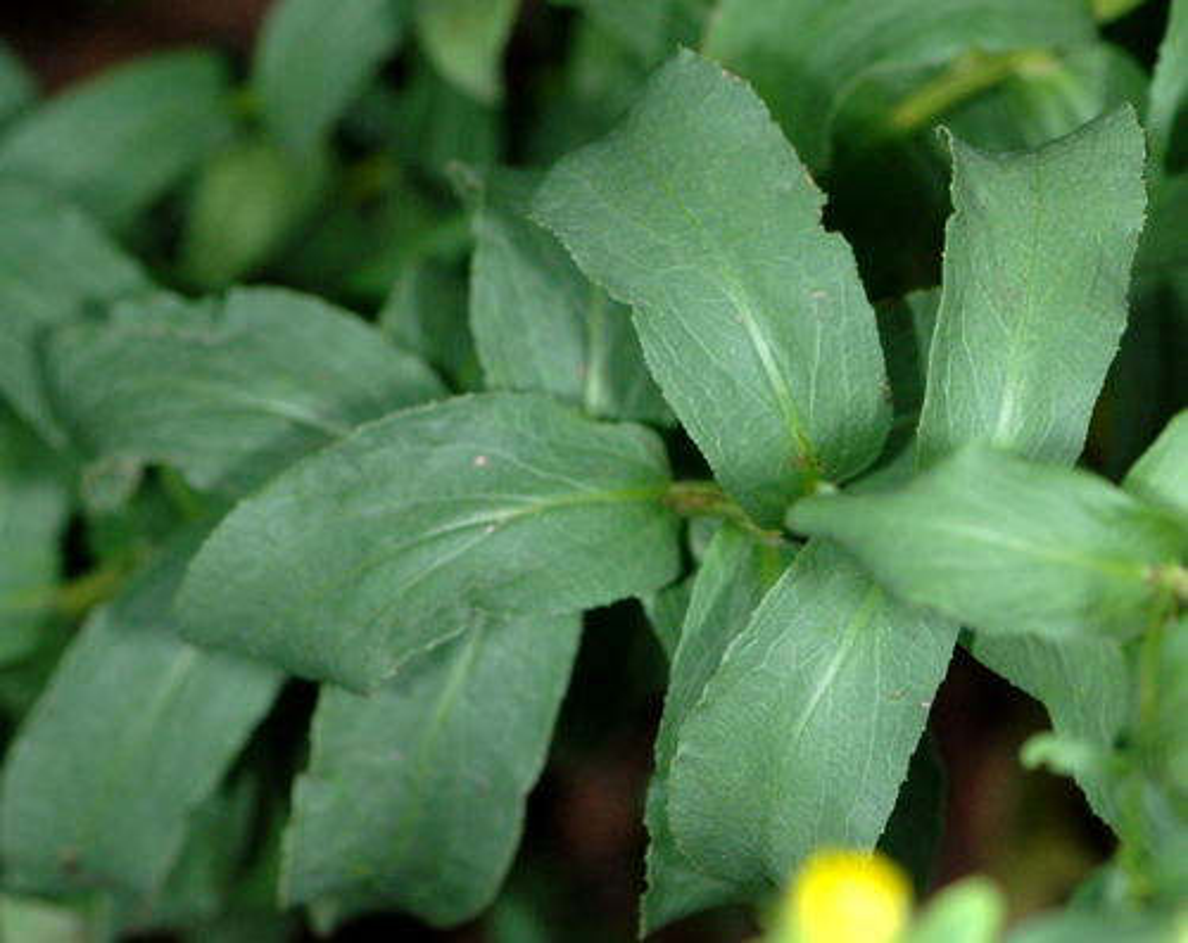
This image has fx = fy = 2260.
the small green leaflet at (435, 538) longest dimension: 5.2 cm
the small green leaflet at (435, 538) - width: 2.3 cm
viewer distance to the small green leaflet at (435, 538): 23.1 cm
